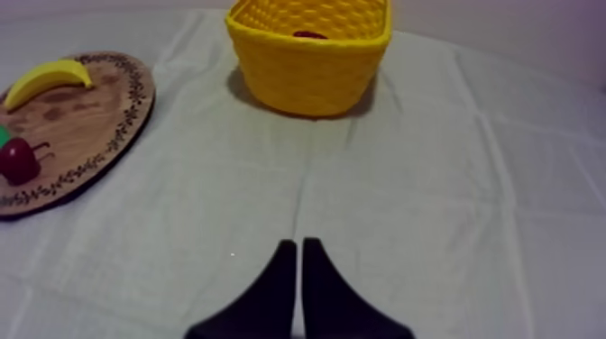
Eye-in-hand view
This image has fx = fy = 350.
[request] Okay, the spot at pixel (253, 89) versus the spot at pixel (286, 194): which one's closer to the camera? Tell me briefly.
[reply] The spot at pixel (286, 194) is nearer the lens.
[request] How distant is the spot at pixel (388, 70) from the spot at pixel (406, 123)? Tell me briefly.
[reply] I'd say 12.1 cm.
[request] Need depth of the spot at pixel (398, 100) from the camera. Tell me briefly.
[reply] About 44.2 cm from the camera.
